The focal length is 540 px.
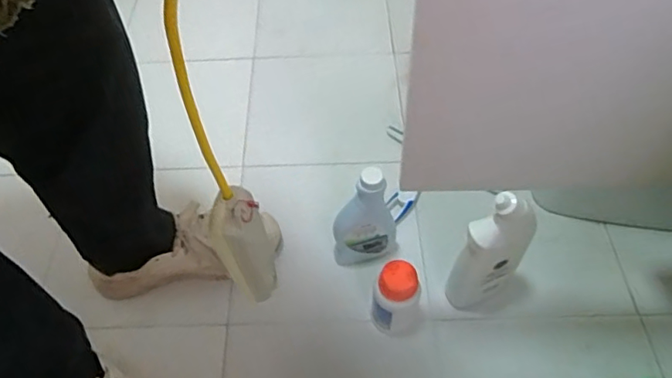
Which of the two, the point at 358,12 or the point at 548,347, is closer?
the point at 548,347

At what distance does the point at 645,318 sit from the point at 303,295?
516 mm

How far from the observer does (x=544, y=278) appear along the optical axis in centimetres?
85.2

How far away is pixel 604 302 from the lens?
83.2cm

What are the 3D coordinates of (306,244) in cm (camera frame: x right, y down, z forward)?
(-5.1, 9.4, 90.4)

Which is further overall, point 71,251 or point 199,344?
point 71,251

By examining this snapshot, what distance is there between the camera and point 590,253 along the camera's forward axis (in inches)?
34.31

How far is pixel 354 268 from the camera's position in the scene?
875 millimetres

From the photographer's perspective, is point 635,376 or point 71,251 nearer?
point 635,376

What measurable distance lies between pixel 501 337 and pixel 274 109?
621 mm

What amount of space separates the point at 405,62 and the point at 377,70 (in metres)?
0.06

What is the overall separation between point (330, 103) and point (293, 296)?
446 millimetres

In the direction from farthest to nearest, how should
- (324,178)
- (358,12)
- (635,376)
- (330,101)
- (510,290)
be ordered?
(358,12) > (330,101) > (324,178) > (510,290) > (635,376)

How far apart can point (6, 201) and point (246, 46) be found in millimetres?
591

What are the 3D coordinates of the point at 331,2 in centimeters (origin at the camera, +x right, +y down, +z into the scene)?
(-1.1, -45.8, 132.1)

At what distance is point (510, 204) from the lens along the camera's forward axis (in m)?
0.63

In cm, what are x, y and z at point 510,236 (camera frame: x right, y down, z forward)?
(21.5, 5.8, 66.7)

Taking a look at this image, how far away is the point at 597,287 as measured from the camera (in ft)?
2.77

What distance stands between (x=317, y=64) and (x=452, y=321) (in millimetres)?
638

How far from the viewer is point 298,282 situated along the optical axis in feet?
2.84

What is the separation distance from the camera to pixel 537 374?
0.79 meters

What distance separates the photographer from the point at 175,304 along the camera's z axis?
0.82 meters

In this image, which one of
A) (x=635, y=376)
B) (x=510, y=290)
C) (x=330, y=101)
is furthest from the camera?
(x=330, y=101)
